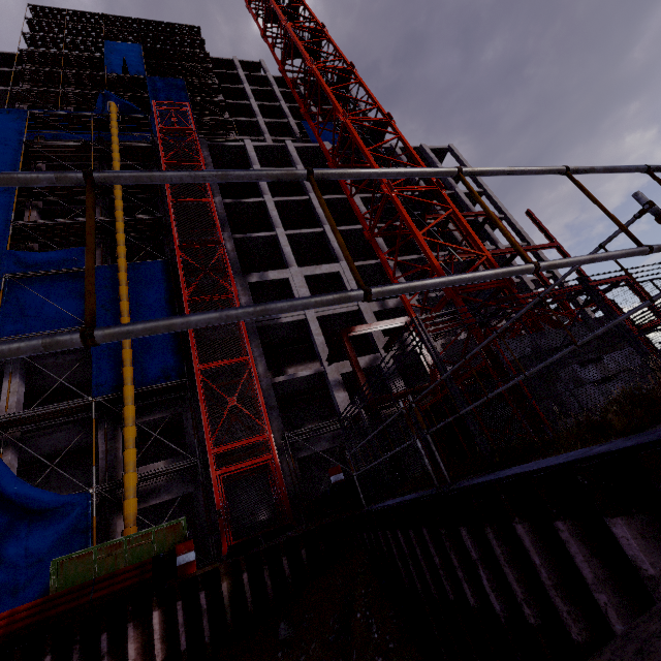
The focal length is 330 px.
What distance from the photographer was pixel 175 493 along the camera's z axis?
1548cm

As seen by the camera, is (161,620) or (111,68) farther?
(111,68)

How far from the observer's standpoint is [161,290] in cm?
1880

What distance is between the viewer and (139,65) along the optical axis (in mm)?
38188

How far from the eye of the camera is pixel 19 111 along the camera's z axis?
79.2 ft

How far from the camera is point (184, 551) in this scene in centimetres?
1048

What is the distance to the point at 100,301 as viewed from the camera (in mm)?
17688

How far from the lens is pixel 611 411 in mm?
3828

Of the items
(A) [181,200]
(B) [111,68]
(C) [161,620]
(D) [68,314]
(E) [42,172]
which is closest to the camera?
(E) [42,172]

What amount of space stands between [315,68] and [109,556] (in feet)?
73.1

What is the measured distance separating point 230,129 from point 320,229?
68.0 feet

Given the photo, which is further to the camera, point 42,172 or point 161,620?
point 161,620

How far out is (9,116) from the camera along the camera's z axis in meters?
23.6

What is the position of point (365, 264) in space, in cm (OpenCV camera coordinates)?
(276, -522, 2633)

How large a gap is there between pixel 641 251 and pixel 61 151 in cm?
3312

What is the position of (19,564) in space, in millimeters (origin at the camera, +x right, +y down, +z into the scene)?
(-11027, 8284, 11703)

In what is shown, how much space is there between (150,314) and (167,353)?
268 cm

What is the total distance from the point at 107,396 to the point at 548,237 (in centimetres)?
3182

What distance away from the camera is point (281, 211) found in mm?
29203

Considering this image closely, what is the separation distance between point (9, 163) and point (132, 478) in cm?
2269

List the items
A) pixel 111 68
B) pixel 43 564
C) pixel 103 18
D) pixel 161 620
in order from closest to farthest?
1. pixel 161 620
2. pixel 43 564
3. pixel 111 68
4. pixel 103 18

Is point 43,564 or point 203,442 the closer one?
point 43,564

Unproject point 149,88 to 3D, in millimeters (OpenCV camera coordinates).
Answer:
(-19881, -26564, 36250)
